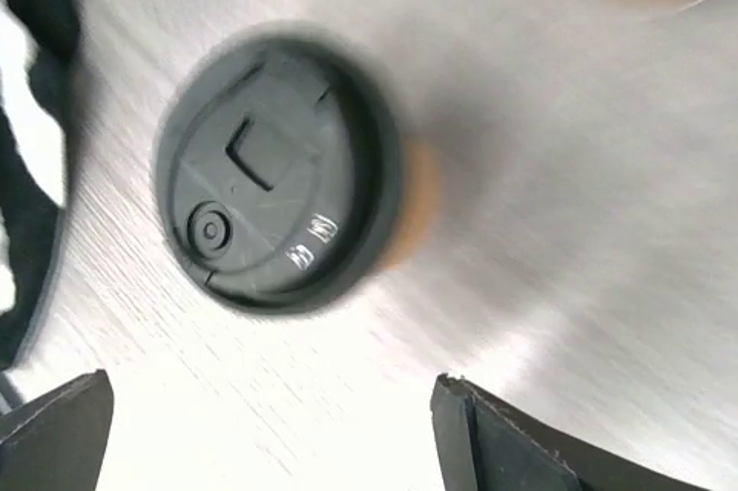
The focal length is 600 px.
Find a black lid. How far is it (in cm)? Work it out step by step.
Position in the image: (278, 164)
Edges: (277, 37), (277, 312)
Span in pixels = 312 − 37 = 275 px
Actual span ≈ 8.3 cm
Distance from the camera = focal length × actual span / span in pixels = 600 × 8.3 / 275 = 18.1 cm
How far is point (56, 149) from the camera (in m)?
0.335
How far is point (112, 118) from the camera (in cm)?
34.3
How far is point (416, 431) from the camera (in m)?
0.272
